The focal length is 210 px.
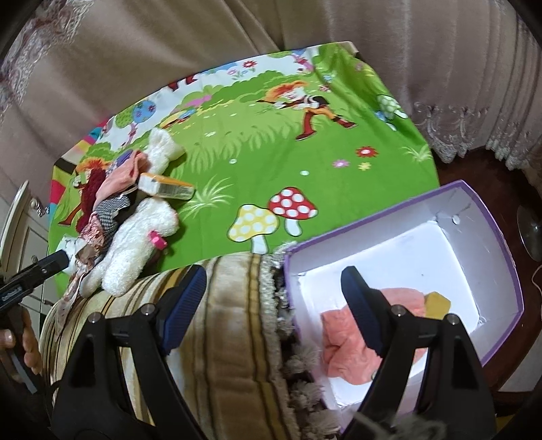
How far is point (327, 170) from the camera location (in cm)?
28.6

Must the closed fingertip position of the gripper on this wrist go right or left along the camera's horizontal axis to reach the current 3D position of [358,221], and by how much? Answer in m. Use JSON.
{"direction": "right", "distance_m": 0.095}

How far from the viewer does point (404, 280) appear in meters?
0.27

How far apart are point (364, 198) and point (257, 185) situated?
0.483 ft

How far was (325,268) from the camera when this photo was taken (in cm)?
31.1

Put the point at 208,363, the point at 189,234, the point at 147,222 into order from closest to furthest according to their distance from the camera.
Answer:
1. the point at 208,363
2. the point at 147,222
3. the point at 189,234

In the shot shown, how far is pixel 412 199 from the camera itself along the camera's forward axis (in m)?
0.22

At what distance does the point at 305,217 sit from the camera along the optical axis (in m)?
0.25

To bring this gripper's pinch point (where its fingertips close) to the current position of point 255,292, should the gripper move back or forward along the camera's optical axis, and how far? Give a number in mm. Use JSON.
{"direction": "forward", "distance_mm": 49}

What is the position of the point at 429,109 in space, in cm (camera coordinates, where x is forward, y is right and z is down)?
(60.0, 63.1, -41.1)

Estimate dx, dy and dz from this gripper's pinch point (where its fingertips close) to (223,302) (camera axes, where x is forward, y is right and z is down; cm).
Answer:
(3.0, -4.4, 4.1)

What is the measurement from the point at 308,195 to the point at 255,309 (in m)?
0.16

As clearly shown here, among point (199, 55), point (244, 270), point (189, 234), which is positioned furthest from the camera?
point (199, 55)

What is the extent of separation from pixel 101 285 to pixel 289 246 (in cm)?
25.2

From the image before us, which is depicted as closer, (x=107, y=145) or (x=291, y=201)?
(x=291, y=201)

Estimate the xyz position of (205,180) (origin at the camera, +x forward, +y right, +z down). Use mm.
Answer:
(322, -111, -49)

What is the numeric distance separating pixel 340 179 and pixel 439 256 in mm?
233

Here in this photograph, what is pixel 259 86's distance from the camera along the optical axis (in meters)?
0.50

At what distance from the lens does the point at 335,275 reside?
0.990 ft

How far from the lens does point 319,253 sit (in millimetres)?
261

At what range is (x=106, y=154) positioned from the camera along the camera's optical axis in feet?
1.60

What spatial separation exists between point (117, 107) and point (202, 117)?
41.5cm

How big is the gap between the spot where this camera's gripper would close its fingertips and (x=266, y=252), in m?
0.11

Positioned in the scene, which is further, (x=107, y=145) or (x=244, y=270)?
(x=107, y=145)

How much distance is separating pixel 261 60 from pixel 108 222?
0.63m

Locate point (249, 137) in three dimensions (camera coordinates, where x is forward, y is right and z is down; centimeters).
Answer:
(36.4, -4.5, -13.3)
